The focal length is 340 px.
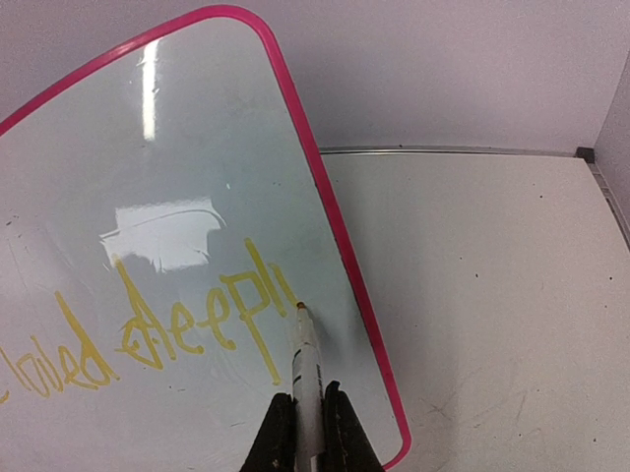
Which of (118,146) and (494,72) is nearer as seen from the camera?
(118,146)

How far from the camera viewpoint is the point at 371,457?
0.193ft

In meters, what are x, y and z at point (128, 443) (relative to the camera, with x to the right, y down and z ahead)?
(-0.108, 0.125, 0.157)

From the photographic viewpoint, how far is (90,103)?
0.12m

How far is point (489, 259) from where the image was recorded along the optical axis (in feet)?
0.98

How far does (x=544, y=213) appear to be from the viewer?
0.32m

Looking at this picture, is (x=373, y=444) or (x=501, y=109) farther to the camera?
(x=501, y=109)

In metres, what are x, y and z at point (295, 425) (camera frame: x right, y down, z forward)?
(-0.003, 0.048, 0.077)

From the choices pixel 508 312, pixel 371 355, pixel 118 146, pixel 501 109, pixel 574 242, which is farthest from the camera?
pixel 501 109

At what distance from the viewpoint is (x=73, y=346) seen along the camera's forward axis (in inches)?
5.54

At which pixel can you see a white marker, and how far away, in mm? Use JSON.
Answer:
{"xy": [305, 355], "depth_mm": 113}

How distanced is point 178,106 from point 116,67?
3.5 cm

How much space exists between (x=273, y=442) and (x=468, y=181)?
0.38 meters

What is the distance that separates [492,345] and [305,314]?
19.7cm

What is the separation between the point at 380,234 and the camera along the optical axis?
0.34 m

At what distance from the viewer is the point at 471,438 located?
0.688 feet

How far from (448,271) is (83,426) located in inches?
12.52

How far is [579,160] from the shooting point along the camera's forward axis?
1.158ft
